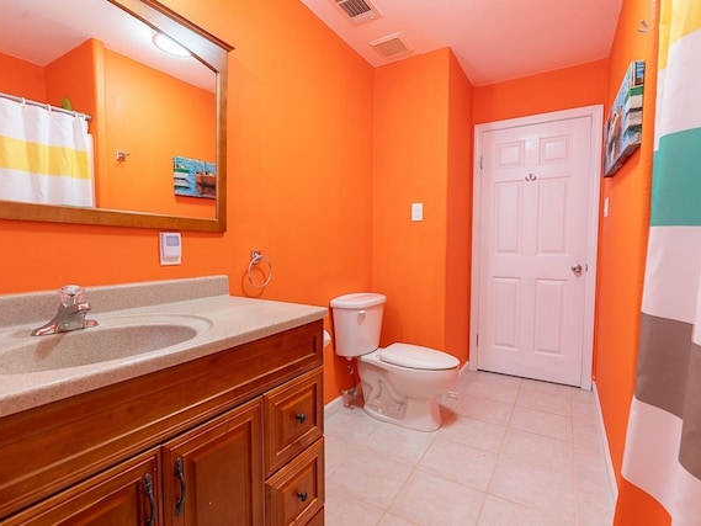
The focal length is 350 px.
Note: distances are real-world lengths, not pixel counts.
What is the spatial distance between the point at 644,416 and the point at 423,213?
1665mm

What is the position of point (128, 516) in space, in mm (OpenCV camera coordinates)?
(-403, 461, 625)

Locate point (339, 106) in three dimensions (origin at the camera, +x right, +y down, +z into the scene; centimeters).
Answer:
(-7, -97, 214)

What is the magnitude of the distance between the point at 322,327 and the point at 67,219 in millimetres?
795

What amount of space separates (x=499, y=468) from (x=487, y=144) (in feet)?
7.44

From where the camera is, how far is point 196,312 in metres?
1.09

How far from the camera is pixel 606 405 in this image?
179cm

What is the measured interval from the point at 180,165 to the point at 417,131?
161cm

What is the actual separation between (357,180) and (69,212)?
1660 millimetres

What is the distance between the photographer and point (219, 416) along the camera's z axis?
0.79 metres

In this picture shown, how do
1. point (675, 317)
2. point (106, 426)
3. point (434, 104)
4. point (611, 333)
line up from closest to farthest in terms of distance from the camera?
1. point (106, 426)
2. point (675, 317)
3. point (611, 333)
4. point (434, 104)

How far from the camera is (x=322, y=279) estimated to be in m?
2.01

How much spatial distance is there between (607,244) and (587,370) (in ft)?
3.42

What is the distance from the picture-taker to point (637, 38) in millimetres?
1350

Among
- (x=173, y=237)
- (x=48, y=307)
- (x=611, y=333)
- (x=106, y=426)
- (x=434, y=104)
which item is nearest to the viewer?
(x=106, y=426)

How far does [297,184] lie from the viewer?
1822 millimetres

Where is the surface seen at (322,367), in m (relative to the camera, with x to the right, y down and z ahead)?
(-0.09, 0.35, 1.14)

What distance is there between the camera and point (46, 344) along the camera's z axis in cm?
80

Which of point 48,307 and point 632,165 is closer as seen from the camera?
point 48,307

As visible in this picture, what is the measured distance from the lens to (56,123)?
37.4 inches

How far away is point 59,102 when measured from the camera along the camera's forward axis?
37.6 inches

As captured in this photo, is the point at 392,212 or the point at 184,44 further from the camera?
the point at 392,212

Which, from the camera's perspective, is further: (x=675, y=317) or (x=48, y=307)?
(x=48, y=307)
